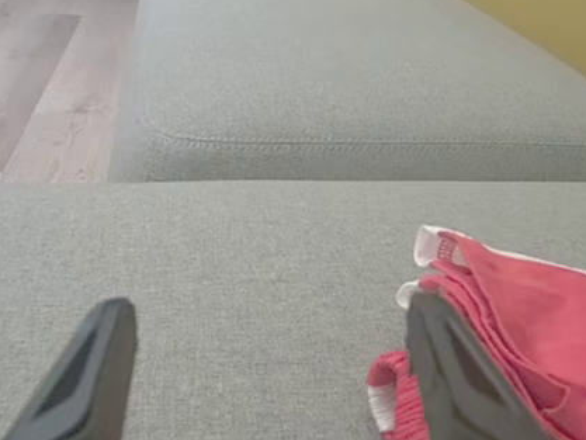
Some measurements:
I'm trying to figure out if point <343, 347> or point <252, 27> is closer to the camera. Which? Reply in plain English. -> Point <343, 347>, it seems.
I'm trying to figure out if point <412, 239> or point <257, 340> is closer to the camera. Which? Reply in plain English. -> Point <257, 340>, it seems.
I'm trying to figure out if point <295, 263> or point <357, 437> is closer to the camera. Which? Reply in plain English. -> Point <357, 437>, it seems.
Tell me the distance from the camera to point <293, 262>. Reply in plain English. -> That's 0.363 m.
Work out how far point <357, 437> is from point <257, 340>. Reply in plain English. -> Straight line: 0.067 m.
Estimate the real-world distance between point <412, 239> and point <252, 27>. Reply in plain English. -> My estimate is 0.524 m.
